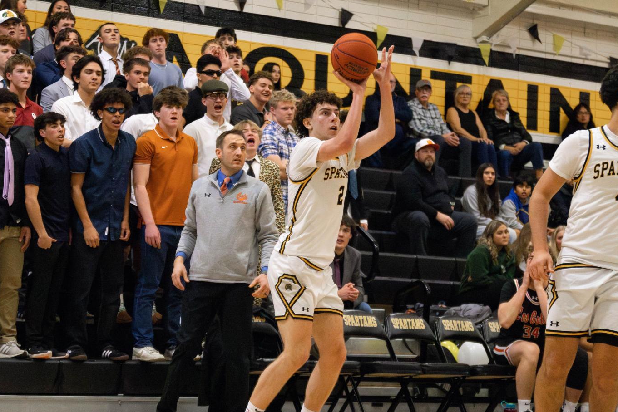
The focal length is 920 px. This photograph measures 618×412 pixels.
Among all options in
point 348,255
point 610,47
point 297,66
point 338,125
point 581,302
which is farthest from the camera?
point 610,47

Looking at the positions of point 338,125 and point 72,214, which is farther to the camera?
point 72,214

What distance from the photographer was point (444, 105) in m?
13.7

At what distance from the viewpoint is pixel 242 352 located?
5.54 meters

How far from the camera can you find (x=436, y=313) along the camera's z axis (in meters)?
9.14

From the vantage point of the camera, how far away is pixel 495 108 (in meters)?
13.2

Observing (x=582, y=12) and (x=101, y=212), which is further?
(x=582, y=12)

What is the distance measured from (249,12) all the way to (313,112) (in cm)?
788

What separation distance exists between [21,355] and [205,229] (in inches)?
71.6

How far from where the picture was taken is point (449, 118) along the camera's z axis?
12610 mm

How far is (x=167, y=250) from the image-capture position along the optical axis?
701cm

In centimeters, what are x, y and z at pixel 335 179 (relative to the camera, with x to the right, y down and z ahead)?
(14, -14, 479)

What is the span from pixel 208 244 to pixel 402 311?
11.6 feet

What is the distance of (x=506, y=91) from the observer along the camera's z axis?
13867 millimetres

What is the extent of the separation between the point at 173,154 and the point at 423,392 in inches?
115

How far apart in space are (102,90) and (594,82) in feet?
34.1

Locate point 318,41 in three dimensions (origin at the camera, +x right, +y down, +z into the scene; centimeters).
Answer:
(14, -234, 1308)

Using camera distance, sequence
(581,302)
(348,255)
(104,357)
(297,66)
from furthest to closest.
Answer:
1. (297,66)
2. (348,255)
3. (104,357)
4. (581,302)

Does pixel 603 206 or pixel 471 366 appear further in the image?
pixel 471 366

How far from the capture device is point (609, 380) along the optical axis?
403 cm

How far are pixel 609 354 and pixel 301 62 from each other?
30.9 ft

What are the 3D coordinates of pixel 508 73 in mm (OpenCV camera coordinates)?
(3115, -2075, 14325)

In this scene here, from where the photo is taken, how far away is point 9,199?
6489mm
